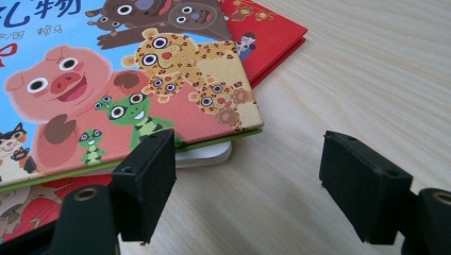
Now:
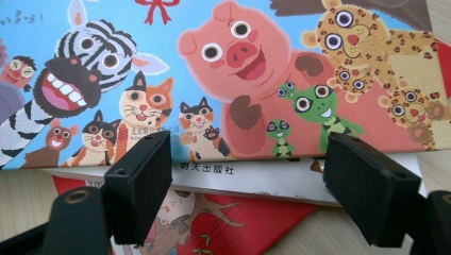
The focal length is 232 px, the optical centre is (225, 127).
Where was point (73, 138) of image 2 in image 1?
out of view
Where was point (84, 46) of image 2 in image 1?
out of view
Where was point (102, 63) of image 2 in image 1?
out of view
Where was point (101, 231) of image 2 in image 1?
on the gripper
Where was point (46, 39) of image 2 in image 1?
out of view
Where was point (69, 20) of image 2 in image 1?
out of view
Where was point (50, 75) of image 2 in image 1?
out of view
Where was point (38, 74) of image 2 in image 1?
out of view
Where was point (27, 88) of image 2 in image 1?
out of view
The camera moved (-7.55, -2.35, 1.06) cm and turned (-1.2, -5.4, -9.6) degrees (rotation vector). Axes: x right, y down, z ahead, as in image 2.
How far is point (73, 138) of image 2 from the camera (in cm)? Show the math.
Match in image 1: out of view, so can't triangulate
Estimated depth: about 9.5 cm
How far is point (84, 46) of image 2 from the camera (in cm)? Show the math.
Match in image 1: out of view, so can't triangulate
Estimated depth: about 10.1 cm
